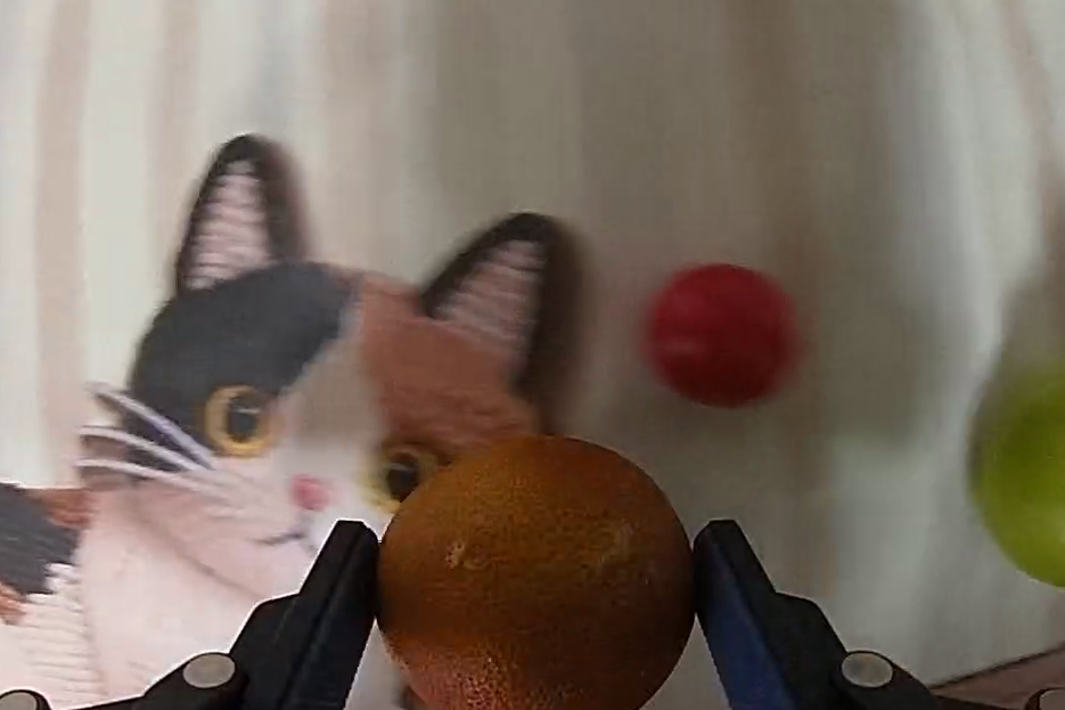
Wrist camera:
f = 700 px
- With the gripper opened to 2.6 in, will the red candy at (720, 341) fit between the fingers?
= Yes
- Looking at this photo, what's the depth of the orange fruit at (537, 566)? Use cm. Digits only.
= 9.6
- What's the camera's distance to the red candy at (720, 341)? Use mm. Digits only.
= 126
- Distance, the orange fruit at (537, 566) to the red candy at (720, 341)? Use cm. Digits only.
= 5.6
